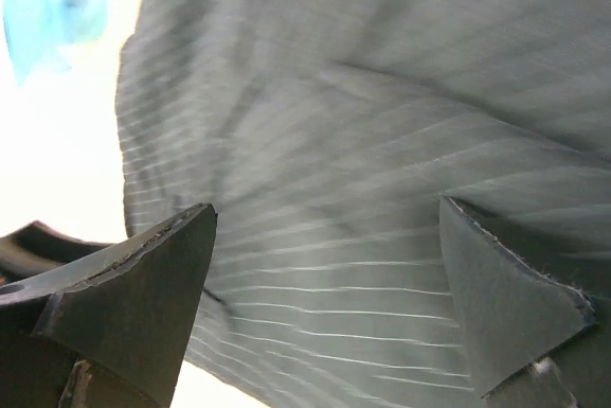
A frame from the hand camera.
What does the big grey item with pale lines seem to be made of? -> It seems to be made of soft woven or knitted fabric.
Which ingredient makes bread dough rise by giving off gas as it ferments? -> Yeast.
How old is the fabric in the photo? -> The photo can't show how old the fabric is.
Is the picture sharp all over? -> No, much of it is blurry.
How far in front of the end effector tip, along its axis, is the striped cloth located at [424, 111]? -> 4.1 centimeters.
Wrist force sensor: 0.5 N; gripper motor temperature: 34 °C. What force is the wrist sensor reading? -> The wrist force sensor reads 0.5 N.
